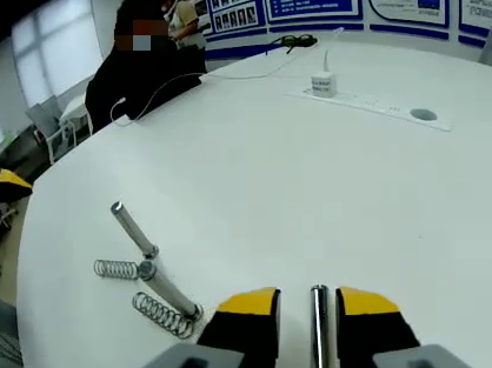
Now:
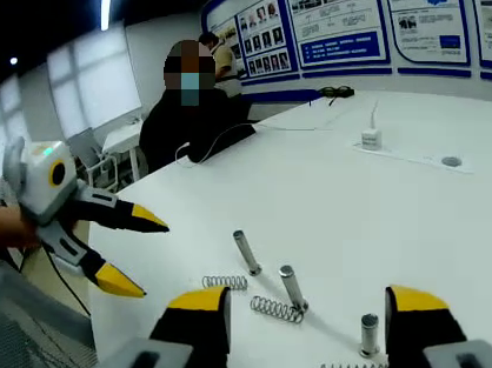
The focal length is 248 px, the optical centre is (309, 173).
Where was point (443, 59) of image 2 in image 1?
[419, 18]
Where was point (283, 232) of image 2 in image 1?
[193, 199]
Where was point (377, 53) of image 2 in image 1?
[349, 8]
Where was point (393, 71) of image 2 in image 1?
[365, 27]
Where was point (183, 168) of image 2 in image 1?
[118, 128]
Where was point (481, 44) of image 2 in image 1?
[463, 7]
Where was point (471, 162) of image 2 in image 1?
[444, 118]
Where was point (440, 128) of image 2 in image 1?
[411, 79]
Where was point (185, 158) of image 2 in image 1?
[124, 116]
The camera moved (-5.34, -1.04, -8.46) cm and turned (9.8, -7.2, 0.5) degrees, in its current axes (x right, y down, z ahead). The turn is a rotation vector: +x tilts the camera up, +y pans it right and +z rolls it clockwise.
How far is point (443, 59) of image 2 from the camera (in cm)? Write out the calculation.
Same point in image 1: (419, 18)
Lens distortion: too large to triangulate
Depth by eye: about 169.9 cm
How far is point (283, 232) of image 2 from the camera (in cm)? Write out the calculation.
Same point in image 1: (193, 199)
Lens distortion: too large to triangulate
Depth by eye: about 32.4 cm
